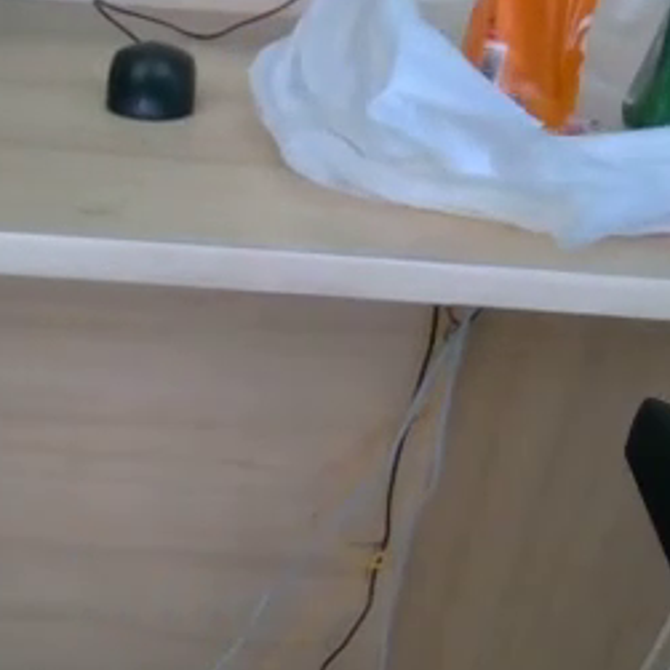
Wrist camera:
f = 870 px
**Question:** In this photo, which edge of the orange bottle at (x=524, y=44) faces toward the mouse: right or left?
**Answer:** left

**Question:** Sweeping the gripper from the image's left edge toward its right edge, which object does it meet first, the mouse or the orange bottle at (x=524, y=44)?
**Answer:** the mouse

